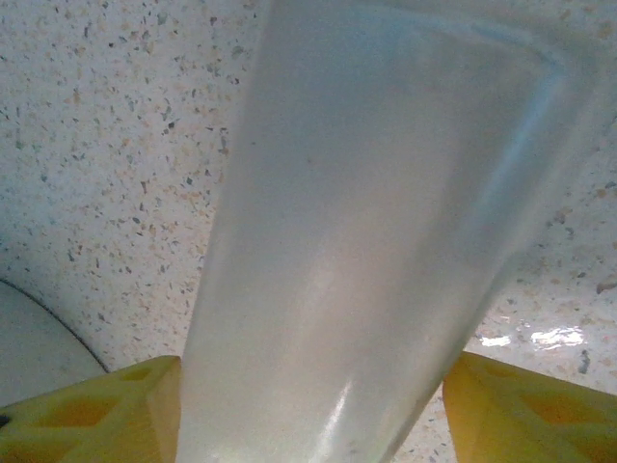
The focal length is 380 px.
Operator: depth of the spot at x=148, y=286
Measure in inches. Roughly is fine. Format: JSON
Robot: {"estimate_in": 6}
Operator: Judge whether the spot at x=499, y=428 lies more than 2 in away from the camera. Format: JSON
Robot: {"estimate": true}
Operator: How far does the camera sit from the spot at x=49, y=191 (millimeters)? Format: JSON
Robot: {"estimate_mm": 164}
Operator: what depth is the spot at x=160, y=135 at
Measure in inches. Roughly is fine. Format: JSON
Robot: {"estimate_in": 5}
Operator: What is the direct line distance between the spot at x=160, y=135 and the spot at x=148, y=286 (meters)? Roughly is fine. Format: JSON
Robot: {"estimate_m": 0.06}
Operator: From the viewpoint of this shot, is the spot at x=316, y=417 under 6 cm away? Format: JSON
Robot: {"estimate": false}
